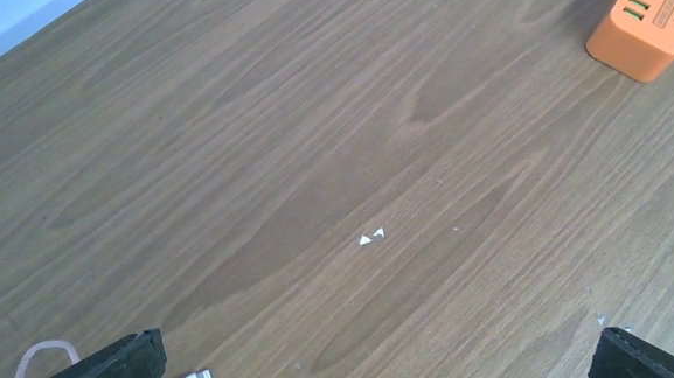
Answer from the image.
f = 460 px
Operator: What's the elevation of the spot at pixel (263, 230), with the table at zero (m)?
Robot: 0.000
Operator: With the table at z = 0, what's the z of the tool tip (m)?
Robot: 0.156
